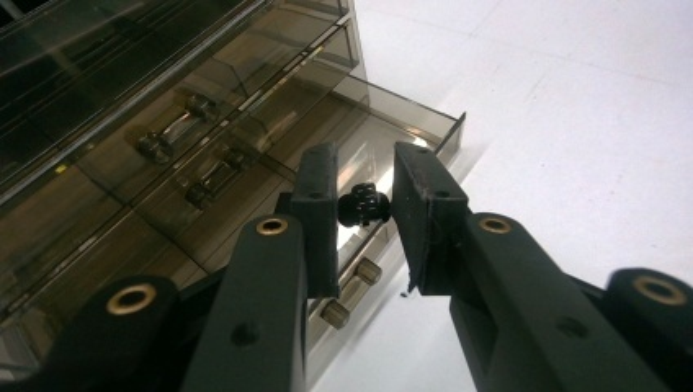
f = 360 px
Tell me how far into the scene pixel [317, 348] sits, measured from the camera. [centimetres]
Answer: Roughly 17.0 centimetres
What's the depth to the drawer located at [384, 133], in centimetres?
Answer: Roughly 23.6 centimetres
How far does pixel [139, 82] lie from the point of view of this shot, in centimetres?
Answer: Roughly 13.7 centimetres
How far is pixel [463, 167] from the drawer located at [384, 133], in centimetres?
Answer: Roughly 5.6 centimetres
